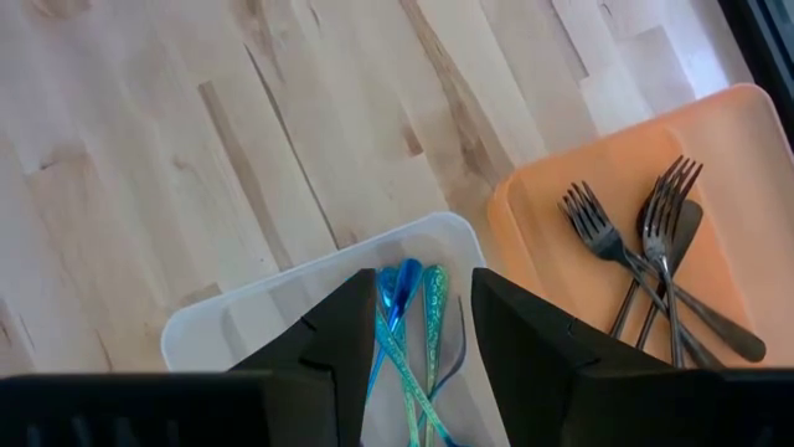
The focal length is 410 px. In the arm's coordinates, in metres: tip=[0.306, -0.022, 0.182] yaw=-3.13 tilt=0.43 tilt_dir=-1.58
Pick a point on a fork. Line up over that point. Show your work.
Fork: at (579, 206)
Where the gripper would land: (407, 266)
Offset right in the image ≈ 0.126 m
Offset up in the image ≈ 0.044 m
Image right, in the arm's axes = (cos(yaw), sin(yaw)) = (cos(-3.13), sin(-3.13)) = (-1.000, -0.012)
Image up, in the arm's axes = (-sin(yaw), cos(yaw)) = (0.012, -1.000)
Move = offset right × image right + offset up × image up = 0.126 × (-1.000, -0.012) + 0.044 × (0.012, -1.000) = (-0.125, -0.046) m
Target = tip + move = (0.306, -0.022) + (-0.125, -0.046) = (0.181, -0.068) m
Distance to move = √((-0.125)² + (-0.046)²) = 0.133 m
Lined up before the move (within 0.02 m)? 0.133 ≥ 0.02, so no
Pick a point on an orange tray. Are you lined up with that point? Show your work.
Orange tray: at (723, 130)
Where the gripper would land: (407, 266)
Offset right in the image ≈ 0.251 m
Offset up in the image ≈ 0.106 m
Image right, in the arm's axes = (cos(yaw), sin(yaw)) = (cos(-3.13), sin(-3.13)) = (-1.000, -0.012)
Image up, in the arm's axes = (-sin(yaw), cos(yaw)) = (0.012, -1.000)
Move = offset right × image right + offset up × image up = 0.251 × (-1.000, -0.012) + 0.106 × (0.012, -1.000) = (-0.250, -0.109) m
Target = tip + move = (0.306, -0.022) + (-0.250, -0.109) = (0.056, -0.131) m
Distance to move = √((-0.250)² + (-0.109)²) = 0.273 m
Lined up (within 0.02 m)? 0.273 ≥ 0.02, so no
